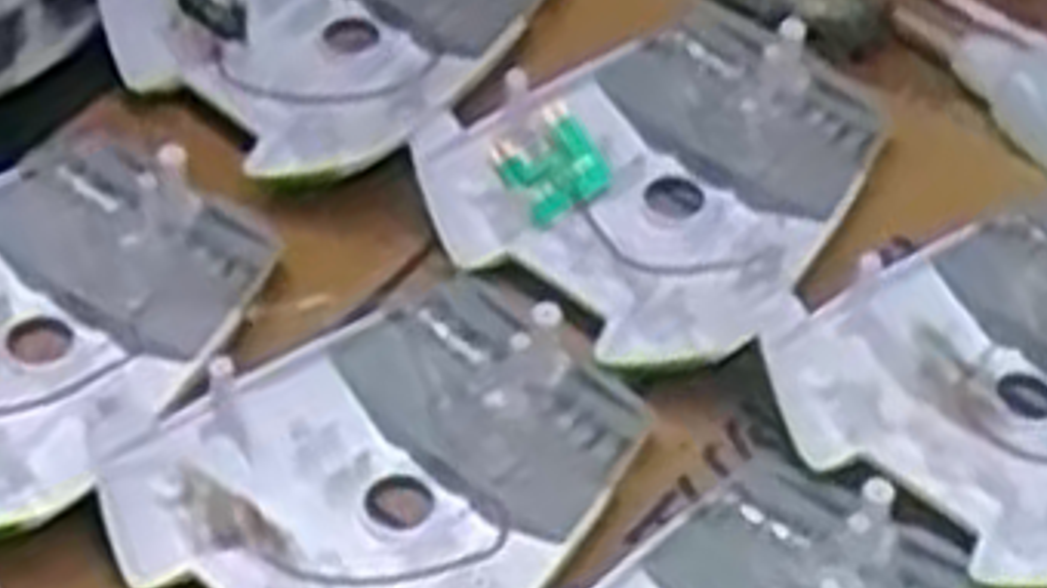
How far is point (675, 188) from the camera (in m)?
0.503
